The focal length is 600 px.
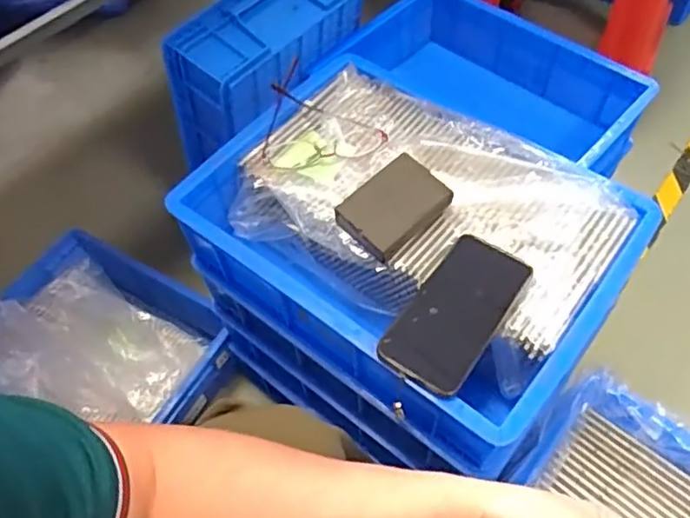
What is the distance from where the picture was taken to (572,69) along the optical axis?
35.98 inches

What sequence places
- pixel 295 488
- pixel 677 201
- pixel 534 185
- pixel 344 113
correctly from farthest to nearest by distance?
1. pixel 677 201
2. pixel 344 113
3. pixel 534 185
4. pixel 295 488

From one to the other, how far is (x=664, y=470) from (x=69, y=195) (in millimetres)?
1112

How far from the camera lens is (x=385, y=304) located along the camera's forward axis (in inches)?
24.71

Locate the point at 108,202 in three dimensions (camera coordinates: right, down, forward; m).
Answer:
(-0.477, -0.115, 1.219)

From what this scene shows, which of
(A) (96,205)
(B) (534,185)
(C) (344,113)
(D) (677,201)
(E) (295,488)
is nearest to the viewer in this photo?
(E) (295,488)

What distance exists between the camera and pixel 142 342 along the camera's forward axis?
0.845 meters

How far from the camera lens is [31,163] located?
121.6 cm

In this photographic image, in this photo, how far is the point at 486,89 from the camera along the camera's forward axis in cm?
101.8

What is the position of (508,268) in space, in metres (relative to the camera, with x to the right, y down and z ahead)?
(0.153, 0.009, 0.564)

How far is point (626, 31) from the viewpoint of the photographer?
3.249 feet

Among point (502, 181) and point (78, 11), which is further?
point (78, 11)

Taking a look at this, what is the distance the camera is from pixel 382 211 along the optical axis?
591 millimetres

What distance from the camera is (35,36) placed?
1244 millimetres

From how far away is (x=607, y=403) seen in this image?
0.701 m

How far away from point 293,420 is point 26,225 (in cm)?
97.5

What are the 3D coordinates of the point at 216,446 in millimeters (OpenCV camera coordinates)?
(-76, 112, 361)

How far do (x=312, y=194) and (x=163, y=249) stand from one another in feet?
2.299

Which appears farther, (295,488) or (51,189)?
(51,189)

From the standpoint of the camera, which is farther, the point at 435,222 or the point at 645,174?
the point at 645,174

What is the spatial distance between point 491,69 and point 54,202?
2.868ft

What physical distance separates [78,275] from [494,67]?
736mm

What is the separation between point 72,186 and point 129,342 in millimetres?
509
